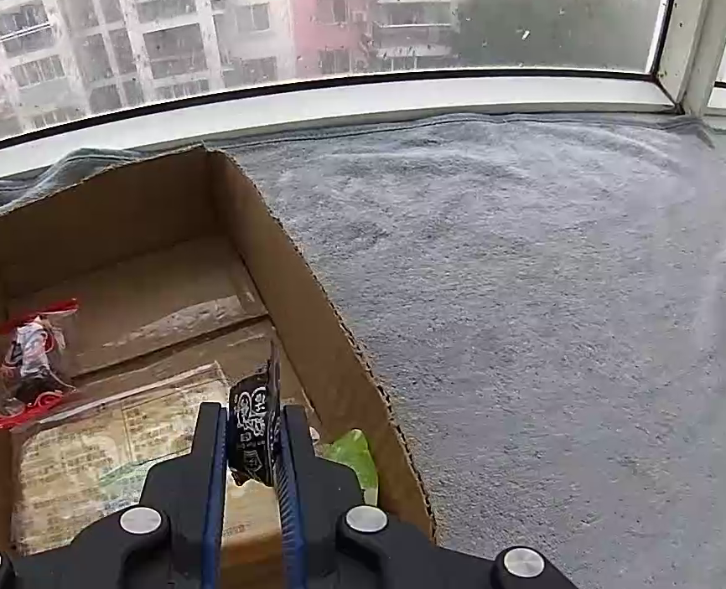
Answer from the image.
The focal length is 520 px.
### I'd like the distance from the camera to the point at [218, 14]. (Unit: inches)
13.8 in

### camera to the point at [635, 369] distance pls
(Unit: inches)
10.6 in

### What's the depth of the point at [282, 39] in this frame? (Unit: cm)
38.0 cm

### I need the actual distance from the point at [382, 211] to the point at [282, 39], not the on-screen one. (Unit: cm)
17.2 cm

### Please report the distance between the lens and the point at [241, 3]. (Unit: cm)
34.9 cm

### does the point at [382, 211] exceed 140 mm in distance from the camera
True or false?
true

